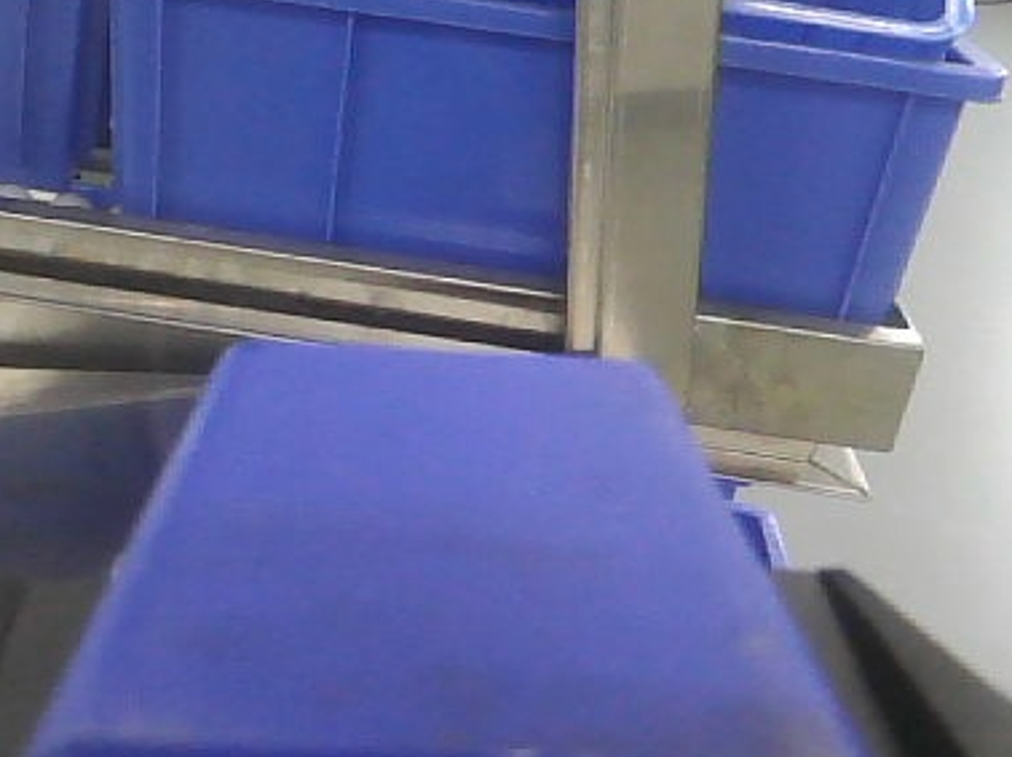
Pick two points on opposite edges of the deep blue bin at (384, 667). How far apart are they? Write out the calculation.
Real size: about 4.2 cm
Endpoints: (70, 667), (815, 667)
Size in the image = 815 - 70 = 745 px
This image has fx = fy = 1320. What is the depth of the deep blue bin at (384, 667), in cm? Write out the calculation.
Depth = focal length * real size / size in the image = 1320 * 4.2 / 745 = 7.4 cm
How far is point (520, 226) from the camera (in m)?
0.724
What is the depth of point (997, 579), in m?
1.663
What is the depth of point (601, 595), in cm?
8.2
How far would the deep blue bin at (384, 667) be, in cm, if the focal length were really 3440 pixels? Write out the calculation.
Depth = focal length * real size / size in the image = 3440 * 4.2 / 745 = 19.4 cm
